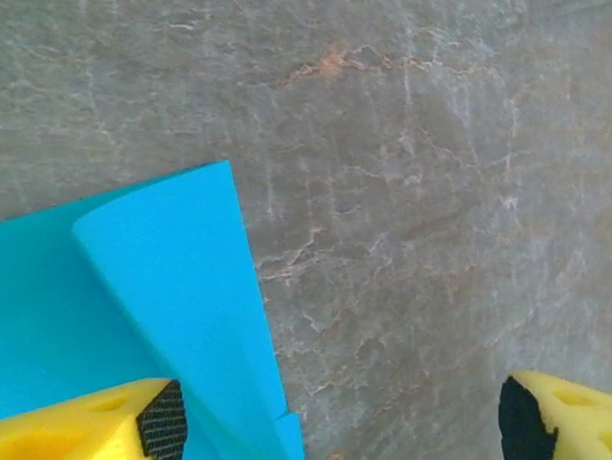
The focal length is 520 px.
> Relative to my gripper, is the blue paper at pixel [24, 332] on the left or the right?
left
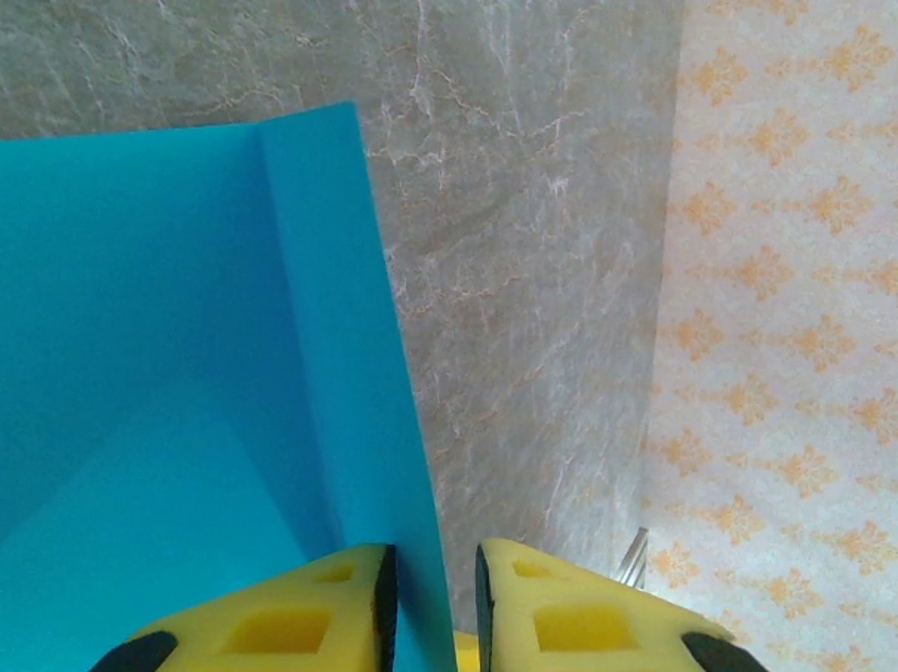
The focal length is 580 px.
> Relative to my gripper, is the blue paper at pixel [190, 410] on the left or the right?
left
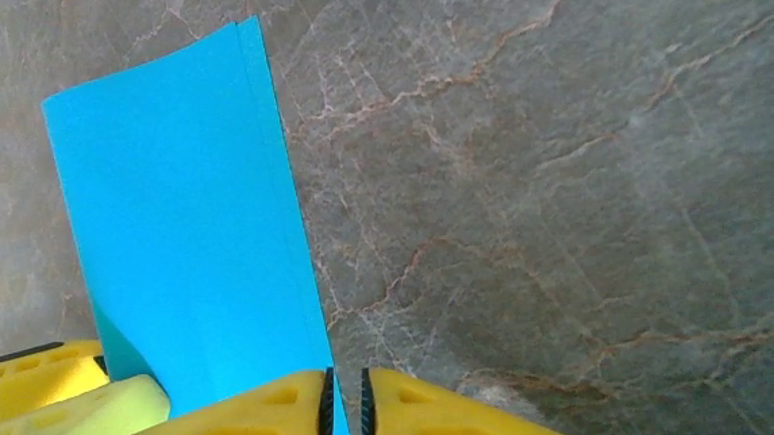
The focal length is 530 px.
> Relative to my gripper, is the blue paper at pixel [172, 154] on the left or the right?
left
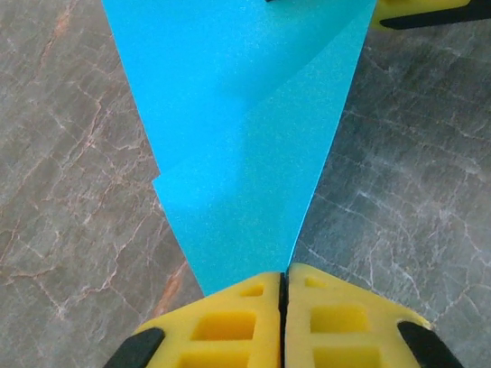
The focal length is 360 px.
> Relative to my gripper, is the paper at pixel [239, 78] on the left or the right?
left
